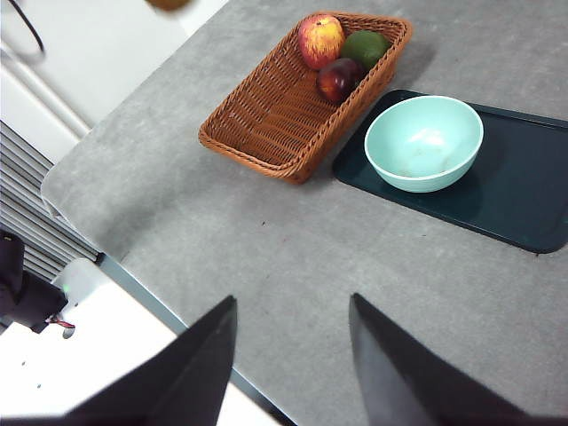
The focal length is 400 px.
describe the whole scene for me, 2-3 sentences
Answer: A grey tabletop holds a brown wicker basket with some fruit at one end, and a dark tray with a pale teal bowl on it. Two blurry dark gripper fingers show at the bottom edge. Off the left side of the table there's a white surface and some black equipment, and a blurry brownish object is at the top edge.
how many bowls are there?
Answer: There's one bowl.
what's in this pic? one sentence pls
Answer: A wrist camera view of a grey tabletop with a wicker basket of fruit and a light teal bowl on a dark tray.
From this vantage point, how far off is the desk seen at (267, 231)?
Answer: Estimated at 50.0 centimetres.
